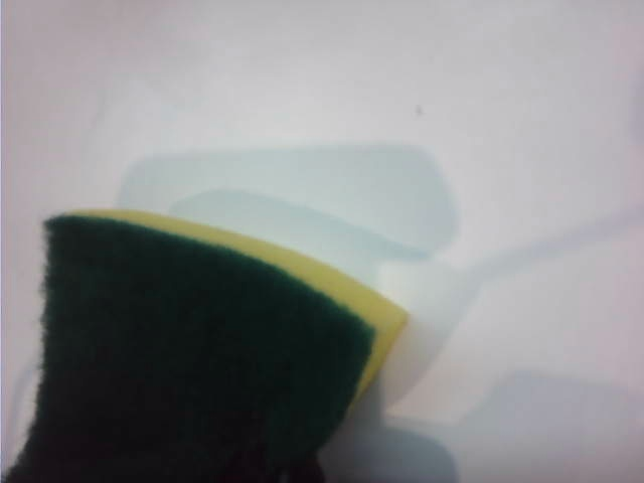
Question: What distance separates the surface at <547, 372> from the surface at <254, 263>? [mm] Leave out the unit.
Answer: 63

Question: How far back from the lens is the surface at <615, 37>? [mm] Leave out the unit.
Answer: 84

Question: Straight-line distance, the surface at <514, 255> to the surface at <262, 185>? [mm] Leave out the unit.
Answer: 57

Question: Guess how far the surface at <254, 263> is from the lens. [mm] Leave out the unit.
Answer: 102

